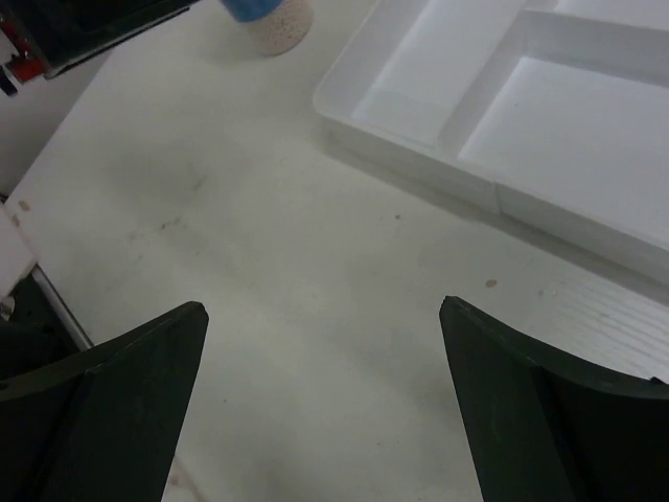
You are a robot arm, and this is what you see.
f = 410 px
Distance from pixel (x=321, y=224) to pixel (x=549, y=223)? Measure in centimeters. Round it.
=> Around 14 cm.
Report the depth value at pixel (x=540, y=367). Measure in centimeters. Round it.
=> Around 8 cm.
For this image, determine the depth of pixel (x=447, y=303). Measure in centimeters. Round it.
=> Around 14 cm.
